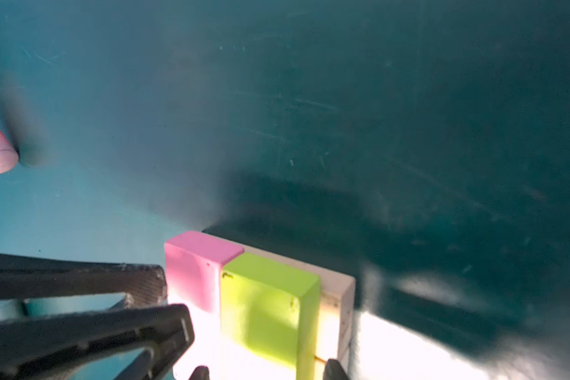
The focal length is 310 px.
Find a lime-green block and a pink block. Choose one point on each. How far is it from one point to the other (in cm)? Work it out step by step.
Lime-green block: at (269, 296), depth ≈ 9.2 cm
Pink block: at (199, 254), depth ≈ 10.9 cm
Difference in the image plane ≈ 2.6 cm
Depth difference = 10.9 - 9.2 = 1.7 cm
Distance = √(difference in the image plane² + depth difference²) = √(2.6² + 1.7²) = 3.1 cm
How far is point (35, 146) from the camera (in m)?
0.230
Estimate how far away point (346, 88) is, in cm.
9.4
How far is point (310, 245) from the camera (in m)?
0.113
